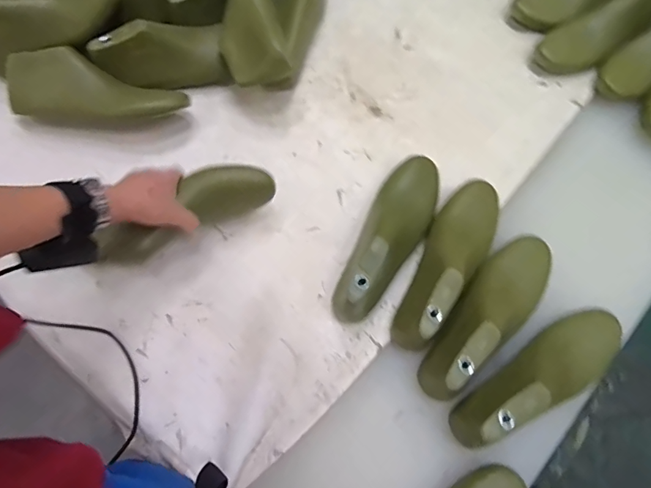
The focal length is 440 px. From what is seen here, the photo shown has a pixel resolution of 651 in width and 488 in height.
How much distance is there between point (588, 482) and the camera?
0.558 meters

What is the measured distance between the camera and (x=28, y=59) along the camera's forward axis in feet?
1.877

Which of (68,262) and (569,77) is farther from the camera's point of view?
(569,77)

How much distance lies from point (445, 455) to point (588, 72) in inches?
24.95

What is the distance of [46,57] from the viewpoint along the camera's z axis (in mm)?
574

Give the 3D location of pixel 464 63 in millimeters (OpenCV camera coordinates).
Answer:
(230, -300, 740)

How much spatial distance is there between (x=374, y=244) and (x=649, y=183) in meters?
0.437

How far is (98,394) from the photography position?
0.518m

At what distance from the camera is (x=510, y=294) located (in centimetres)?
53.6

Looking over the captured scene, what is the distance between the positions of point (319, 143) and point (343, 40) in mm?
200

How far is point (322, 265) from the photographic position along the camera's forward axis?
58.7 cm

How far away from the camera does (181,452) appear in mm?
490

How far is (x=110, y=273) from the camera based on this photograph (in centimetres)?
56.3

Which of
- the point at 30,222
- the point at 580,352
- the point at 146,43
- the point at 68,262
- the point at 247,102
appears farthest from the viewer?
the point at 247,102

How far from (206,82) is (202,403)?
46.2 cm

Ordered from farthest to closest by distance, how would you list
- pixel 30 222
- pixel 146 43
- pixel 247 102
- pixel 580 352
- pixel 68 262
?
1. pixel 247 102
2. pixel 146 43
3. pixel 580 352
4. pixel 68 262
5. pixel 30 222

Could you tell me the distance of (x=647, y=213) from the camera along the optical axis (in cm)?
63.0

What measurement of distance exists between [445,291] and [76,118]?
0.557m

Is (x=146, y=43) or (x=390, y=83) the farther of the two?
(x=390, y=83)

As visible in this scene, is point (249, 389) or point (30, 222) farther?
point (249, 389)

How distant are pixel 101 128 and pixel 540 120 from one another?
0.663 m

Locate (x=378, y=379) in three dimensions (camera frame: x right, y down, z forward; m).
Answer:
(0.065, 0.168, 0.547)

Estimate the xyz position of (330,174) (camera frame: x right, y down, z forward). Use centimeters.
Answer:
(0.7, -10.2, 64.4)
